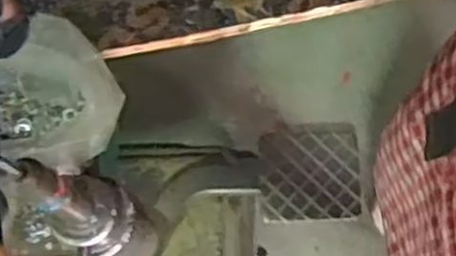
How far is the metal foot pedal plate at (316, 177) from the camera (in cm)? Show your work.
Edge pixels: (262, 181), (361, 181)
Real span: about 14.9 cm
Apparent span = 361 - 262 = 99 px
Focal length: about 770 px
Distance = focal length * real span / apparent span = 770 * 14.9 / 99 = 115.9 cm
